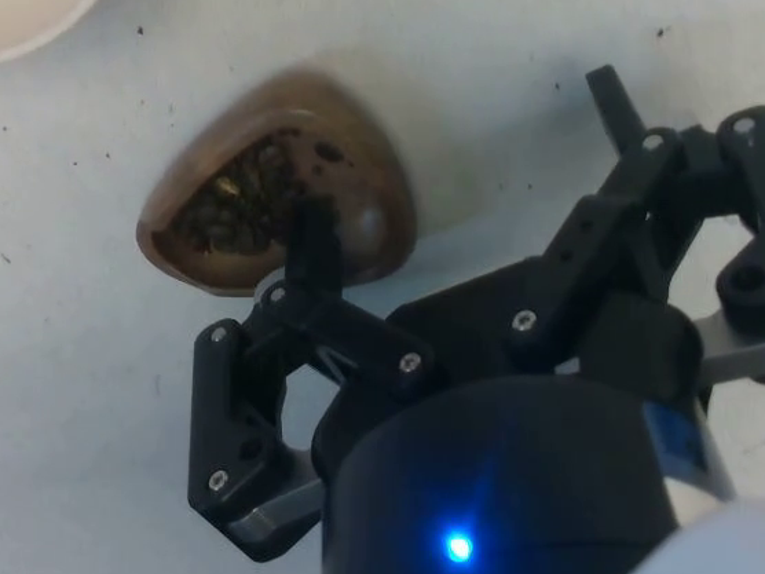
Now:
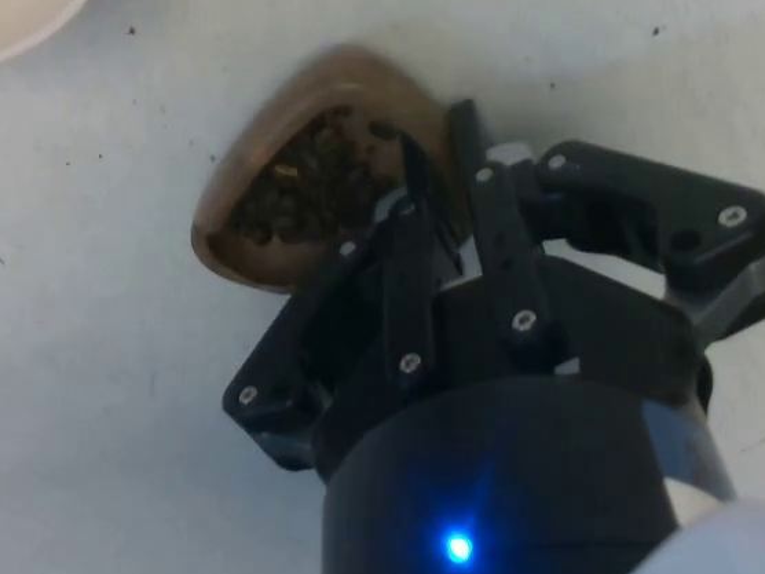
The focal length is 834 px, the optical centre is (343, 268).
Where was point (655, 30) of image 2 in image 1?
[660, 31]
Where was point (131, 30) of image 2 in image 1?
[139, 30]
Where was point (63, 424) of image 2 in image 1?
[67, 425]
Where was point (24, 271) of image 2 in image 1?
[29, 271]
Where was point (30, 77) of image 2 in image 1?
[38, 77]
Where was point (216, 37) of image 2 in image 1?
[223, 37]
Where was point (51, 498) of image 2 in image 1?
[54, 500]
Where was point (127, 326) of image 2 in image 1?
[132, 326]
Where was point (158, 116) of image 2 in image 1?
[165, 115]
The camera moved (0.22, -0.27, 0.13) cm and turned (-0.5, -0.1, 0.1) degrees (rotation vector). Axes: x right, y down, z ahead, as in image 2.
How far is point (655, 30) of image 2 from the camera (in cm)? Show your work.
Match in image 1: (660, 31)
Lens distortion: small
Corrected for the turn = (660, 31) rotated by (0.5, 0.1, -0.1) degrees = (662, 22)
Shift in y = 22 − 30 = -8 px, too small to triangulate
Depth ≈ 24.0 cm
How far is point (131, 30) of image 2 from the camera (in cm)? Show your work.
Match in image 1: (139, 30)
Lens distortion: small
Corrected for the turn = (139, 30) rotated by (0.5, 0.1, -0.1) degrees = (140, 23)
Shift in x = 140 − 131 = 9 px, too small to triangulate
Depth ≈ 25.3 cm
